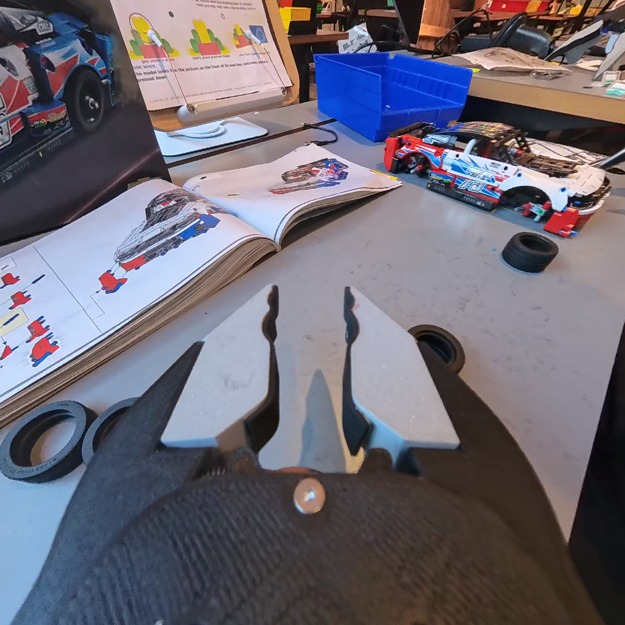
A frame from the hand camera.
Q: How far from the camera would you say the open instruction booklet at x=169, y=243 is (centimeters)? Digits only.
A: 24.9
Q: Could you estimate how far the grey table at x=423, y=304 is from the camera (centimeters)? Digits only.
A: 24.3
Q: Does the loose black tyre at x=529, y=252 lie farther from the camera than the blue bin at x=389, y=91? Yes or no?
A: no
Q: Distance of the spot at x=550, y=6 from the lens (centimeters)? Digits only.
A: 386.3
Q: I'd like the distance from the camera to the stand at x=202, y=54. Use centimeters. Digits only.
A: 39.2
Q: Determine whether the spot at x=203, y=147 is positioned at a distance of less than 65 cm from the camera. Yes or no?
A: yes
